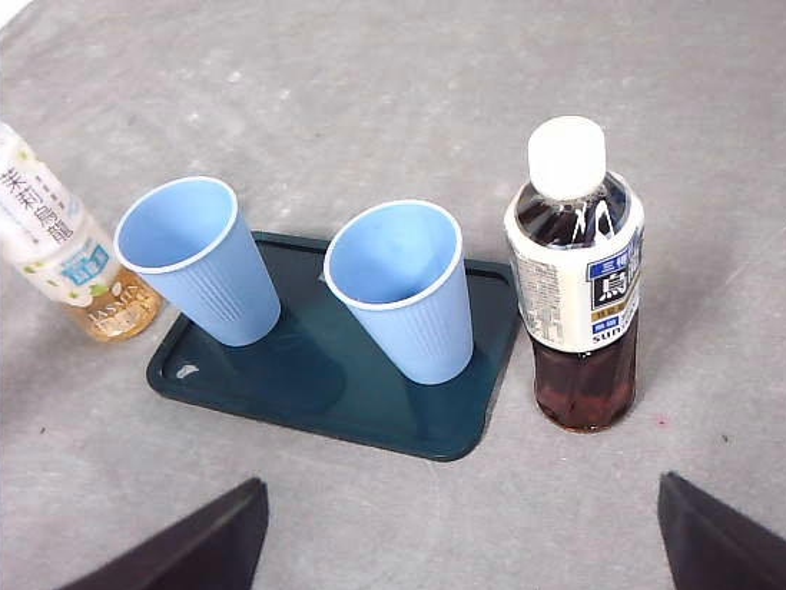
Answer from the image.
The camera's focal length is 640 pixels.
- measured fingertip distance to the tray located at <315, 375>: 14.2 inches.
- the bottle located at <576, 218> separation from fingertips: 6.9 inches.
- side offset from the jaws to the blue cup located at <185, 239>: Left 7.8 inches.
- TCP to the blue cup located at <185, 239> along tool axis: 14.1 inches.
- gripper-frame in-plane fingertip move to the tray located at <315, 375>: Left 4.2 inches; down 4.7 inches.
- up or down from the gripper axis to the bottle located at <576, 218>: Up.
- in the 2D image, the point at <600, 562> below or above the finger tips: Below.
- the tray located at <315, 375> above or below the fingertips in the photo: Above.
